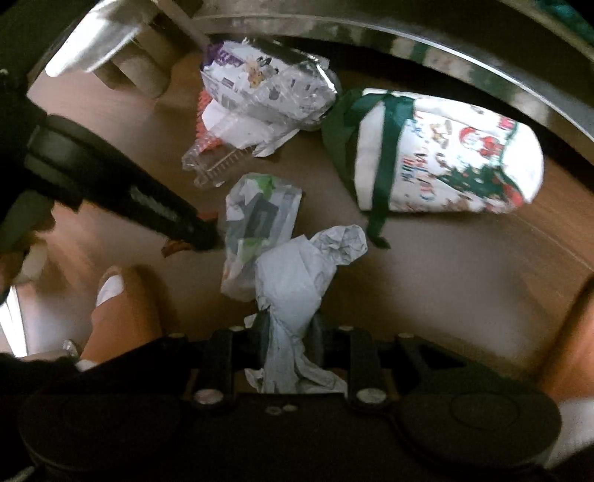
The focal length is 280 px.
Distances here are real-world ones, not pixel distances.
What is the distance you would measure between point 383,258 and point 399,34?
0.679 feet

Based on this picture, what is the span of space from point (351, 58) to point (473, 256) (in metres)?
0.267

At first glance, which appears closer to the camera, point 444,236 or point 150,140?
point 444,236

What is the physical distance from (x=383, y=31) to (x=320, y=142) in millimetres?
143

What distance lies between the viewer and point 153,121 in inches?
13.66

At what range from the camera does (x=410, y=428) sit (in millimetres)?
43

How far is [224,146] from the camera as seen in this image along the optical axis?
301 millimetres

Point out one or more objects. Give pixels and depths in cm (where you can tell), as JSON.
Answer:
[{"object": "tote bag", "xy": [445, 159]}, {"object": "snack bag", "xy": [259, 85], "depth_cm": 23.5}, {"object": "printed plastic wrapper", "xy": [259, 219], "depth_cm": 26.2}]

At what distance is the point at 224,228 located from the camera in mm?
311

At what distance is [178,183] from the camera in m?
0.328

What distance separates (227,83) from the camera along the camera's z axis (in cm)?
24.9

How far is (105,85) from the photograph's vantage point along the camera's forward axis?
0.396 meters

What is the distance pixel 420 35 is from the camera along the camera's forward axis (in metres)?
0.144

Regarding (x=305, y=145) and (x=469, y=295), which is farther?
(x=305, y=145)

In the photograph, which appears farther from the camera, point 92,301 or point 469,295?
point 92,301

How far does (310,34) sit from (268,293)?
0.218 metres

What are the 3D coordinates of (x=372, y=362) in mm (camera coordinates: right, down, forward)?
(23, 32, 73)

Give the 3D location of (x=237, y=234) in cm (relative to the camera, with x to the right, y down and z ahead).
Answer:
(-5.5, -1.7, 26.2)
